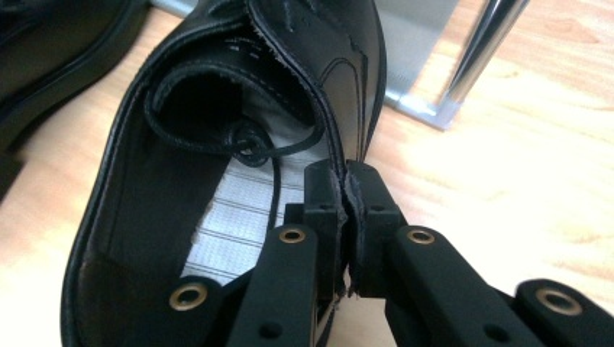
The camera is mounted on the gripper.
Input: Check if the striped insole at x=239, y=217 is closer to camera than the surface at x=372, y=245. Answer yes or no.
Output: No
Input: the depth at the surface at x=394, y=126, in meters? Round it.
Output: Looks like 0.21 meters.
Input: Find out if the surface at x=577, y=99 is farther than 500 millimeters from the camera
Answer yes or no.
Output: No
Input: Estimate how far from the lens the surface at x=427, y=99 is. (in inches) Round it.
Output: Roughly 8 inches.
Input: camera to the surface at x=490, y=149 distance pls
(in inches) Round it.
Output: Depth: 8 inches.
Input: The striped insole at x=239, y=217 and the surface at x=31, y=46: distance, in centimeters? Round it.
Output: Approximately 16 centimeters.
